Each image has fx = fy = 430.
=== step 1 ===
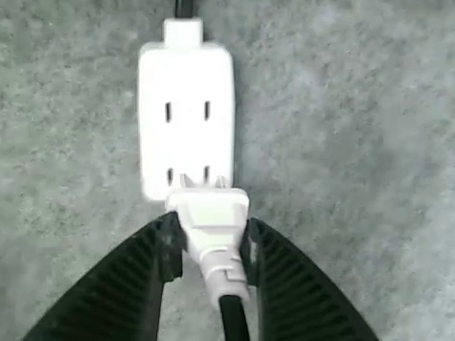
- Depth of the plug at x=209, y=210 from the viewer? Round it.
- 5 inches.
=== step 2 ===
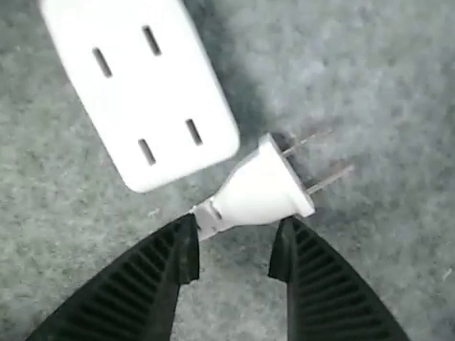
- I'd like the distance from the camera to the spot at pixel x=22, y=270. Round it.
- 6 inches.
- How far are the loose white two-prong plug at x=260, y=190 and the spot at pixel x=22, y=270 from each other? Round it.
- 3 inches.
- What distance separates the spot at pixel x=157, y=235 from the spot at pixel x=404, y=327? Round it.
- 4 inches.
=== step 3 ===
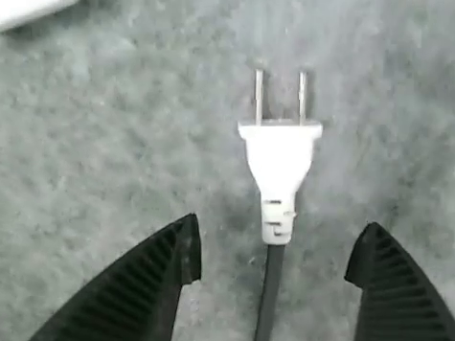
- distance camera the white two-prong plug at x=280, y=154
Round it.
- 5 inches.
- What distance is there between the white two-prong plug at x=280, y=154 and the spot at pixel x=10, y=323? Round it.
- 4 inches.
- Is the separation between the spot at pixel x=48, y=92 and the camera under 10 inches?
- Yes.
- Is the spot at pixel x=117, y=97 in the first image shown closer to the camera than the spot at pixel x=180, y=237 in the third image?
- No.
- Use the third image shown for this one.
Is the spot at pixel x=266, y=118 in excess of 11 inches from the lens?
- No.
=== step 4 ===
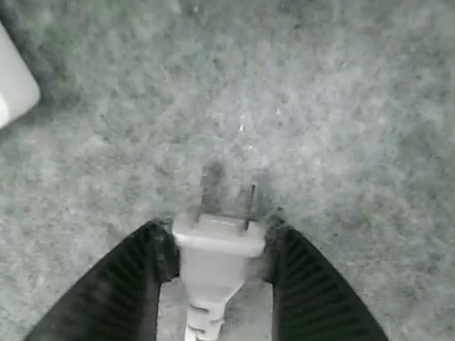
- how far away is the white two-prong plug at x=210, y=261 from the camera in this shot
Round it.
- 5 inches.
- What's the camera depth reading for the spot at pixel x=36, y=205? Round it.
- 5 inches.
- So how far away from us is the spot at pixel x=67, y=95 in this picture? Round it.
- 5 inches.
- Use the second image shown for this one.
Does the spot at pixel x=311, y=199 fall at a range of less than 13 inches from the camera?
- Yes.
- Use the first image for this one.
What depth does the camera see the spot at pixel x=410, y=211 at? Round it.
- 7 inches.
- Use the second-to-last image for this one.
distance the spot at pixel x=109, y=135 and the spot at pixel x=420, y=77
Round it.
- 4 inches.
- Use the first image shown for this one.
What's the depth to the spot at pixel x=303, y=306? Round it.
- 4 inches.
